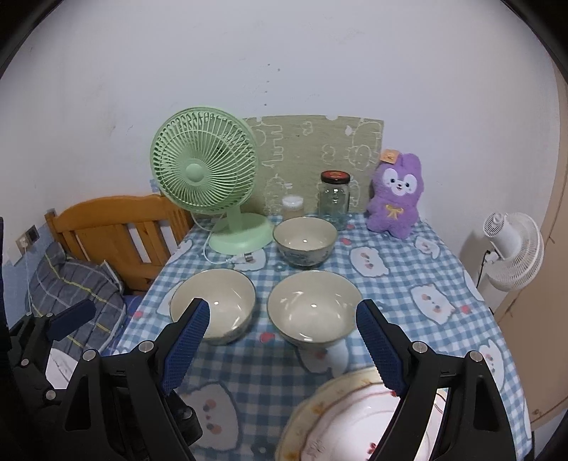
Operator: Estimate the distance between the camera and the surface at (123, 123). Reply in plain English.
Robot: Approximately 464 millimetres.
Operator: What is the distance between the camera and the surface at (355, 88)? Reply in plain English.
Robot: Close to 415 millimetres.
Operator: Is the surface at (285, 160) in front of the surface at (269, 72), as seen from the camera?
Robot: no
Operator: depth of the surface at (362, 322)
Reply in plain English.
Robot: Depth: 105 millimetres.
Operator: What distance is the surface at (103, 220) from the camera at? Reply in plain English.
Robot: 627 millimetres.
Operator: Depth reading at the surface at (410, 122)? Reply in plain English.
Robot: Estimated at 442 millimetres.
